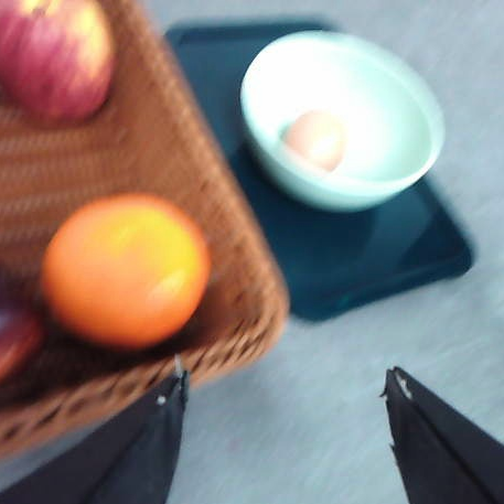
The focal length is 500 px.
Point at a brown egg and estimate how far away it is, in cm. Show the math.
Position in the image: (315, 137)
Edge pixels: (295, 122), (343, 154)
Size in the image = sqrt((343 - 295)**2 + (154 - 122)**2) = 58 px
Real size ~ 4.5 cm
Distance from the camera = focal length * real size / size in the image = 500 * 4.5 / 58 = 38.8 cm
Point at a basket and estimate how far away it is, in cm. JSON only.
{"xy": [7, 175], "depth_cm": 29.8}
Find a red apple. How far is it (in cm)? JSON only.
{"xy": [49, 49], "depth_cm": 27.1}
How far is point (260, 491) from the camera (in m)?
0.27
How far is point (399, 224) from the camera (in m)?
0.38
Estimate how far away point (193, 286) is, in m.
0.24
